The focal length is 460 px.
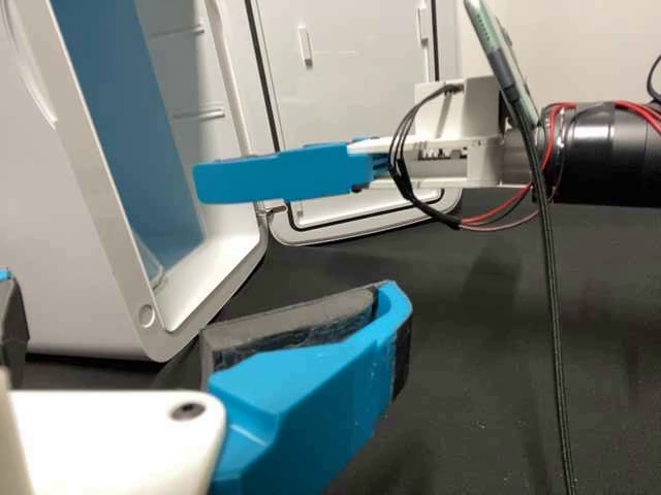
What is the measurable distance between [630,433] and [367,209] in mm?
380

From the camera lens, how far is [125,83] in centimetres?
48.6

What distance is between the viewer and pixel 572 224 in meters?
0.546

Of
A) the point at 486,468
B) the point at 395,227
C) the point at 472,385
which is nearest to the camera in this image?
the point at 486,468

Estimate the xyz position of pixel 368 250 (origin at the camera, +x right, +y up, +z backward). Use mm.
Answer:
(49, -1, -570)

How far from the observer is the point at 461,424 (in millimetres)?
308

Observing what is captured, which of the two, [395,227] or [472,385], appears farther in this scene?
[395,227]

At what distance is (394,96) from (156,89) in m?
0.274

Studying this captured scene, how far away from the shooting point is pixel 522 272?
46.7 centimetres

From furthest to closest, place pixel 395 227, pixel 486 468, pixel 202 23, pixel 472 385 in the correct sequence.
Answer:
1. pixel 395 227
2. pixel 202 23
3. pixel 472 385
4. pixel 486 468

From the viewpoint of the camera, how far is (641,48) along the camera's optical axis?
56.5 centimetres

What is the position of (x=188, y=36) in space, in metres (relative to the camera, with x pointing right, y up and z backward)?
(-0.150, 0.229, -0.503)

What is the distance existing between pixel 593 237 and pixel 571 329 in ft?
0.590

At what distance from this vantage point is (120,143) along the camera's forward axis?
0.484 meters

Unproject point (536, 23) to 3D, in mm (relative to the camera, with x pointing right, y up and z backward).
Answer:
(262, 285, -592)

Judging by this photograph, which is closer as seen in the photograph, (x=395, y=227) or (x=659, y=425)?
(x=659, y=425)

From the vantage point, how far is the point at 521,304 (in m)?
0.418

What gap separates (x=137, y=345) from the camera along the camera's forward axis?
14.97 inches

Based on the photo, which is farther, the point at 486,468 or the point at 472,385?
the point at 472,385

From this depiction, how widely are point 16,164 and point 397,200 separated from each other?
41.4cm

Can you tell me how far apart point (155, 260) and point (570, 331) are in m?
0.403

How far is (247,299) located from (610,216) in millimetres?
433

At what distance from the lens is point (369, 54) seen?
0.535m
